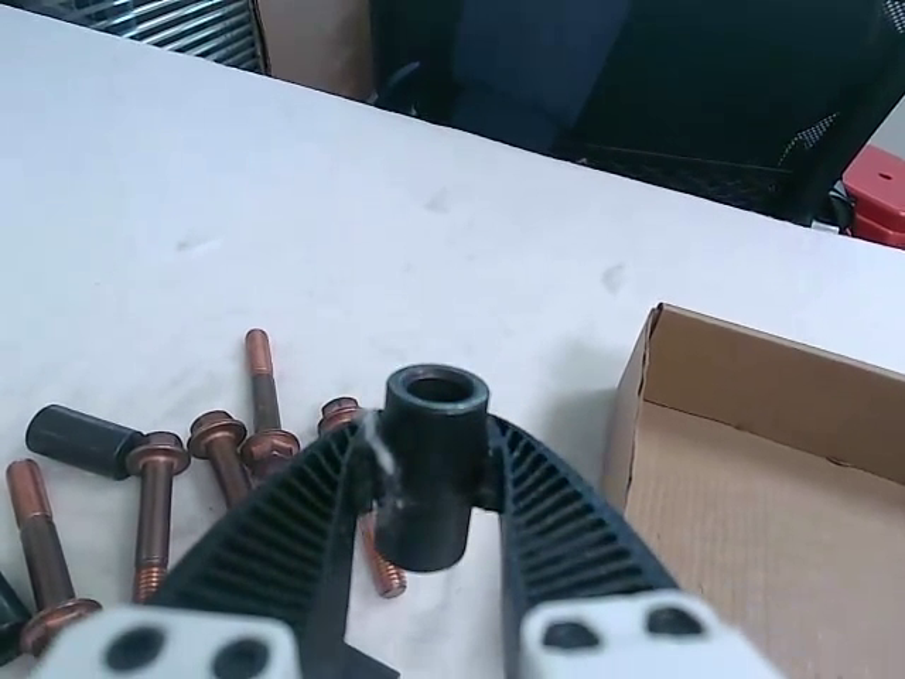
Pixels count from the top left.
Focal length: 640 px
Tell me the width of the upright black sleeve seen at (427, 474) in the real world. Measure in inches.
0.8 in

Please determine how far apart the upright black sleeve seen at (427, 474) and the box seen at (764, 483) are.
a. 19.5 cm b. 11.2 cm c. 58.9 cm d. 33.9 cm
a. 19.5 cm

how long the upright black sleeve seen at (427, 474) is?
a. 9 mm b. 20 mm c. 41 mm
c. 41 mm

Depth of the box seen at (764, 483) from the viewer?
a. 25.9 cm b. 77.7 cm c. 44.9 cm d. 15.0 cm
a. 25.9 cm

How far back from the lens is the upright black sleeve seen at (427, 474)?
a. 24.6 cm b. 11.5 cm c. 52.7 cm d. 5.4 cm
b. 11.5 cm

